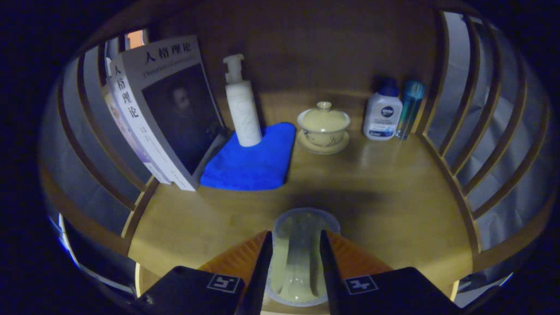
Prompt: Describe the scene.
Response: A gripper reaches over a wooden surface with slatted sides and a wooden back panel. Books stand on the left near a white pump bottle and a blue cloth, with a pale lidded cup in the middle and two small bottles on the right. A round, clear container sits between the gripper's jaws.

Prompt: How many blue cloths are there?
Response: One

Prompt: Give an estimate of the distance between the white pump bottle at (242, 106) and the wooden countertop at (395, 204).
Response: Approx. 277 mm.

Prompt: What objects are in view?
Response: Books, pump bottle, blue cloth, lidded cup, two other bottles, clear container, gripper

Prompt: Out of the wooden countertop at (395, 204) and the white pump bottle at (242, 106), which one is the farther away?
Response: The white pump bottle.

